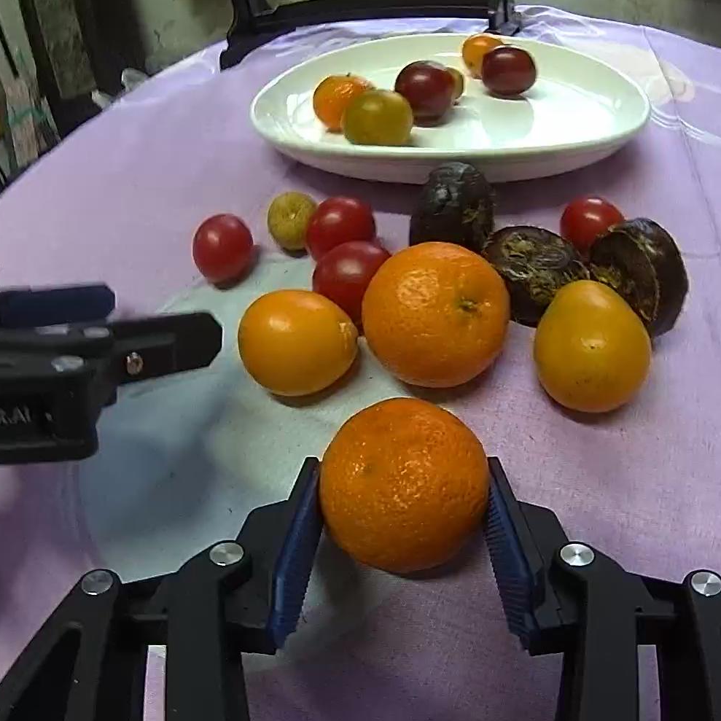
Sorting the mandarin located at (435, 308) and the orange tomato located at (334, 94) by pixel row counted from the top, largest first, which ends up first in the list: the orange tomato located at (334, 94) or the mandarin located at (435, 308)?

The mandarin.

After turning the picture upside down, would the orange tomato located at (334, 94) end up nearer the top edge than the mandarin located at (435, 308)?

No.

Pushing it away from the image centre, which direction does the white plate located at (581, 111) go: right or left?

Right.

